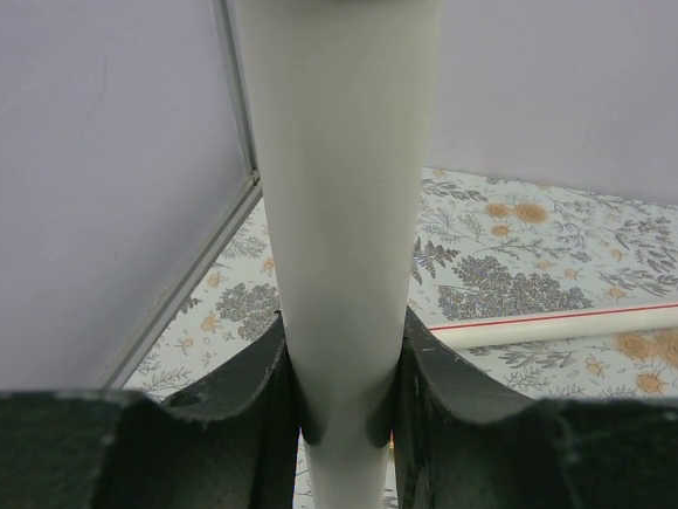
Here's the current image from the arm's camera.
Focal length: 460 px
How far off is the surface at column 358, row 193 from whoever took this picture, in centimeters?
7.1 centimeters

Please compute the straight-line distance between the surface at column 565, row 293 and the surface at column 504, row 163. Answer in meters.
0.213 meters

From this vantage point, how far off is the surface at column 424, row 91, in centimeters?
6.5 centimeters

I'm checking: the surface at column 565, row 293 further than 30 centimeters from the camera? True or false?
True

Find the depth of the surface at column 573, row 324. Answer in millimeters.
424 millimeters

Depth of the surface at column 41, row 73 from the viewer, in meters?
0.350 meters

